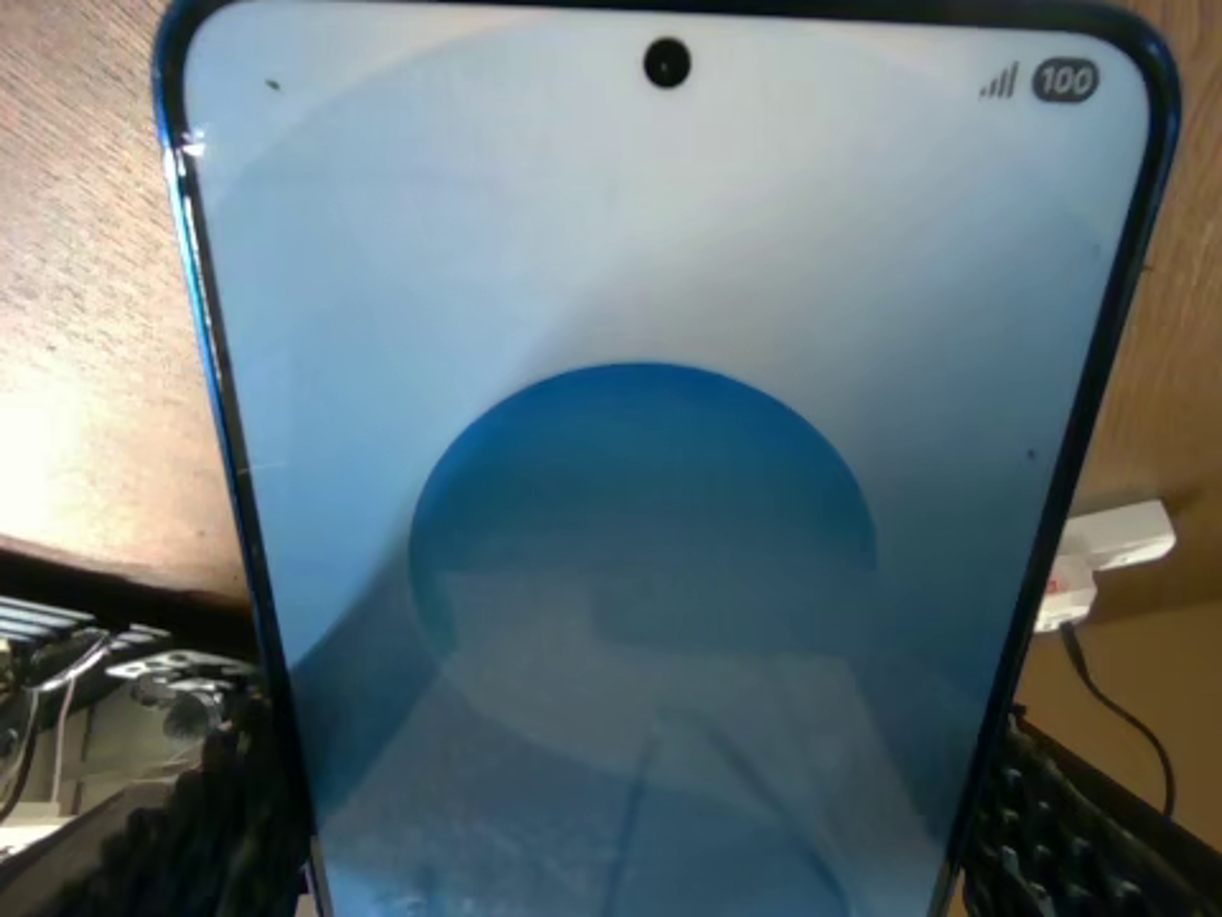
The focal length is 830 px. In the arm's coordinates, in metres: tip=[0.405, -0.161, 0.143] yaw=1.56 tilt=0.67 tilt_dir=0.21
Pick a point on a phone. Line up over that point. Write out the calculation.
Phone: pixel (665, 268)
Spot straight below the gripper: (645, 753)
Offset right in the picture ≈ 0.006 m
Offset up in the picture ≈ 0.047 m
Picture right, in the arm's axes = (cos(yaw), sin(yaw)) = (cos(1.56), sin(1.56)) = (0.011, 1.000)
Picture up, in the arm's axes = (-sin(yaw), cos(yaw)) = (-1.000, 0.011)
Move = offset right * picture right + offset up * picture up = 0.006 * (0.011, 1.000) + 0.047 * (-1.000, 0.011) = (-0.047, 0.007) m
New position = tip + move = (0.405, -0.161) + (-0.047, 0.007) = (0.358, -0.154) m
Distance to move = sqrt((-0.047)^2 + 0.007^2) = 0.048 m
Already lined up (within 0.02 m)? 0.048 >= 0.02, so no
